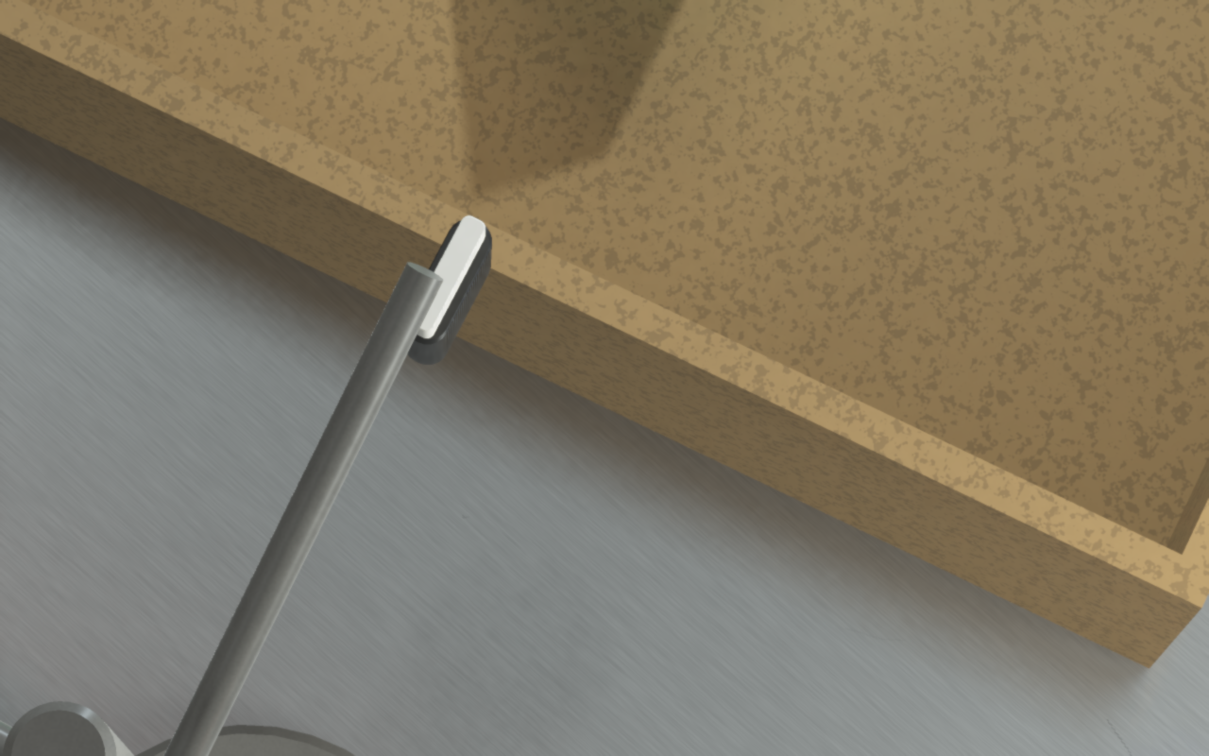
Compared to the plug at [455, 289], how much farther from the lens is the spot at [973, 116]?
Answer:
0.34 m
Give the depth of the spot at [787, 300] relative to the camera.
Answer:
1.35 m
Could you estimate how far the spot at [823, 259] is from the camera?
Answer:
1.35 m
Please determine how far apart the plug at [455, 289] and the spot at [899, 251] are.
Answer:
0.35 m
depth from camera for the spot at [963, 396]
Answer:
1.34 m
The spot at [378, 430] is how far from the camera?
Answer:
1.34 m
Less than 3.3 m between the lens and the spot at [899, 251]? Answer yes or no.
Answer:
yes
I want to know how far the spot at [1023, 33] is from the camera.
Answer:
1.37 m
